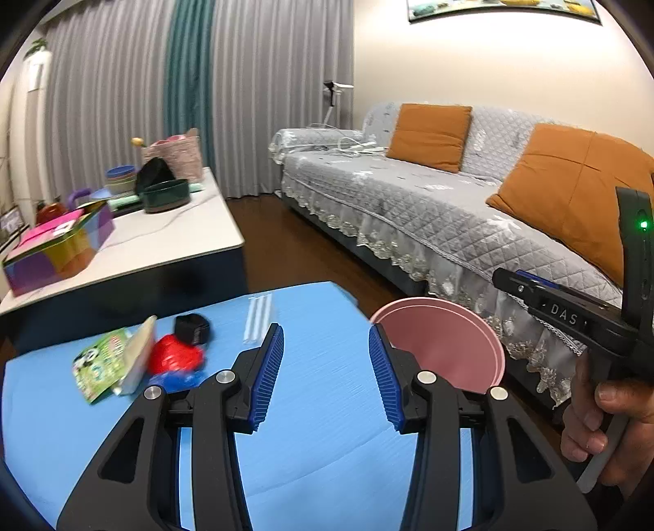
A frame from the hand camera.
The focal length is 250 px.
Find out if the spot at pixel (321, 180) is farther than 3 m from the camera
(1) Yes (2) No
(2) No
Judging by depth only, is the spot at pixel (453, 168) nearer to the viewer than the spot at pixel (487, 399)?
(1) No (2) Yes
(1) No
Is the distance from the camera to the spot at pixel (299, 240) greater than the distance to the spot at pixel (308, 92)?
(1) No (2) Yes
(1) No
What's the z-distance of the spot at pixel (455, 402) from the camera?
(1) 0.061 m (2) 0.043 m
(1) 0.061 m
